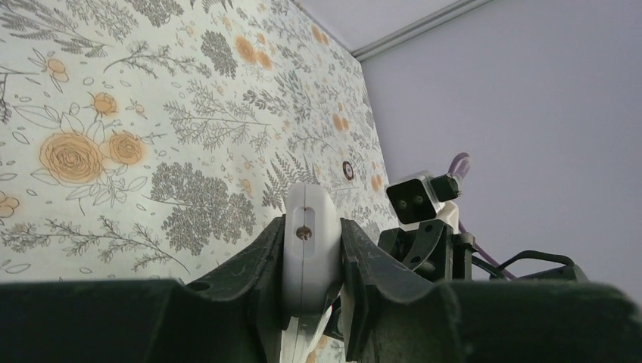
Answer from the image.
(1) Along the viewing direction, how far away is the point at [60, 118], in centimetres? Number only.
Solution: 24
(2) Calculate the distance from the point at [467, 125] to the point at [116, 160]. Answer in centimetres. Number only.
Solution: 76
(3) depth check: the point at [160, 53] beyond the point at [116, 160]? Reply YES or NO.
Solution: YES
